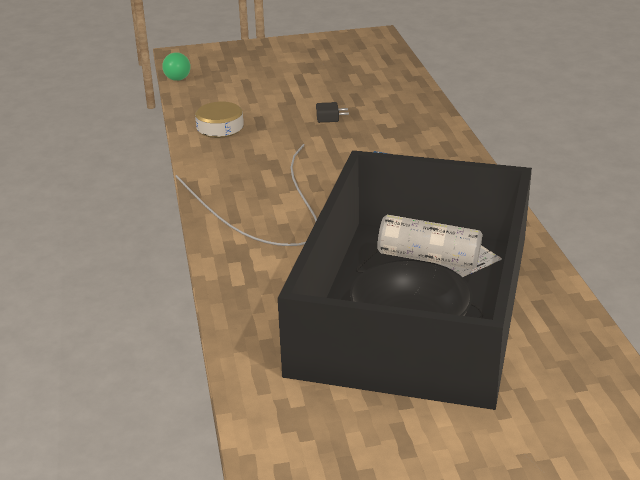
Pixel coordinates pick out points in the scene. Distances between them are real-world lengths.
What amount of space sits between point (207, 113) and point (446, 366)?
815 mm

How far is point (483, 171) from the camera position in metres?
1.438

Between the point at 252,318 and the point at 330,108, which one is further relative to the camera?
the point at 330,108

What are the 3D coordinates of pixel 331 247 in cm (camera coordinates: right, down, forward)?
(1.6, 1.0, 137.1)

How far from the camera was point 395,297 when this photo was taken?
136.0 centimetres

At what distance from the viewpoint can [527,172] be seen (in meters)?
1.419

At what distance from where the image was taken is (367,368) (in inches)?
47.30

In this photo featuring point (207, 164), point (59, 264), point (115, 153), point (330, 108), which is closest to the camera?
point (207, 164)

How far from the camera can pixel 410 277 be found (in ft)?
4.499

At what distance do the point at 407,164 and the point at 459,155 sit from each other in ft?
0.932

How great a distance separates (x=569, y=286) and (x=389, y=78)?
0.751m

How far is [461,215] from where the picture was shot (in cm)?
148.5

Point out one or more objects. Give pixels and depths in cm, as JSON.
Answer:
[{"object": "can", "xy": [219, 119], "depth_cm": 178.5}]

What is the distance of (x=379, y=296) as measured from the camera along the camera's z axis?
1354 millimetres

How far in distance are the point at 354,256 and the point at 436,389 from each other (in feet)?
1.058

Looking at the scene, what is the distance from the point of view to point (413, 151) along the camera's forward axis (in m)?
1.739

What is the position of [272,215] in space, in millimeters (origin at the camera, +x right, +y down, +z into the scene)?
(-73, -38, 1571)

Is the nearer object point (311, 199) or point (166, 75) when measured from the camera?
point (311, 199)
